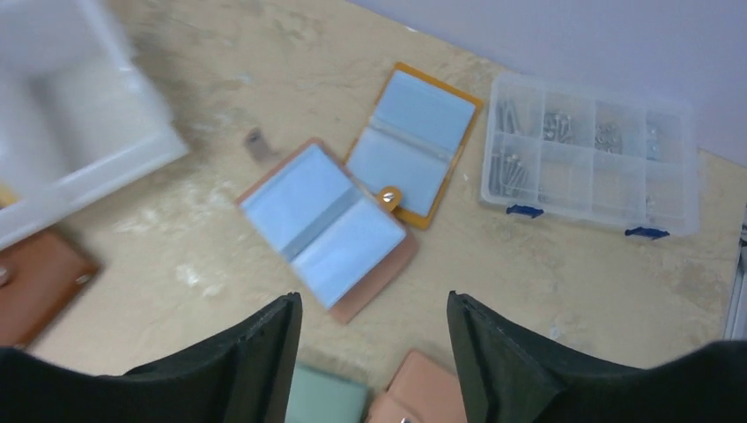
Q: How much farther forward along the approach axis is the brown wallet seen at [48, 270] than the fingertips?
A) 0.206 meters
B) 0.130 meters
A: B
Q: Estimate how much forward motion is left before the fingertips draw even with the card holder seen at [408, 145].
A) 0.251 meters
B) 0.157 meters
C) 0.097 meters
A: A
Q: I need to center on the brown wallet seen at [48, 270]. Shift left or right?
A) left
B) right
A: A
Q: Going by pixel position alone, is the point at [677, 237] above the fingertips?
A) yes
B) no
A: A
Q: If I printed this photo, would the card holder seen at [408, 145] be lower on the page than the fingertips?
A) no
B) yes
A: A
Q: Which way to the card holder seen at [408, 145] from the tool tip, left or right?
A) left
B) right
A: B
